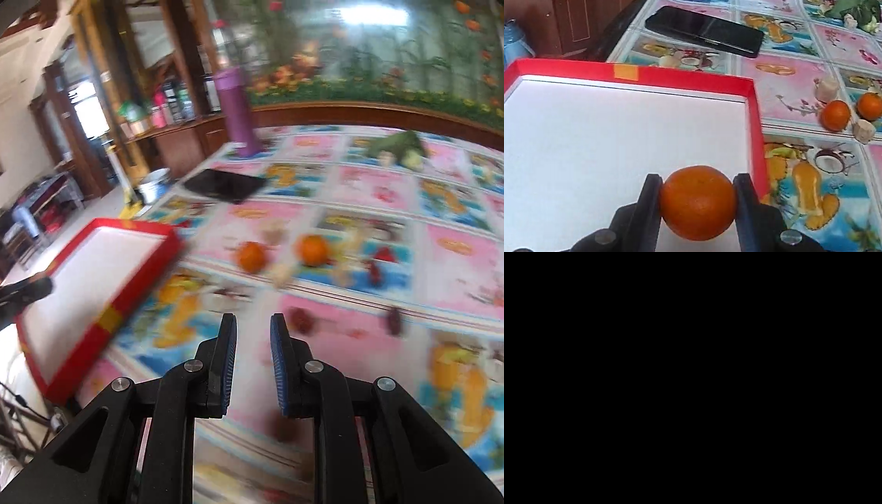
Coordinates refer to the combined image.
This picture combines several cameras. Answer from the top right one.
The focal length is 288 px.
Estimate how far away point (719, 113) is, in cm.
27.2
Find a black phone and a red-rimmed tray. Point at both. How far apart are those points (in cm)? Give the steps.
Black phone: at (706, 32), depth ≈ 40.0 cm
Red-rimmed tray: at (626, 71), depth ≈ 27.7 cm
Offset across the image ≈ 11.0 cm
Depth offset = 40.0 − 27.7 = 12.3 cm
Total distance = √(offset across the image² + depth offset²) = √(11.0² + 12.3²) = 16.5 cm
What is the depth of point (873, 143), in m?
0.279
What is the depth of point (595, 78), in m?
0.284
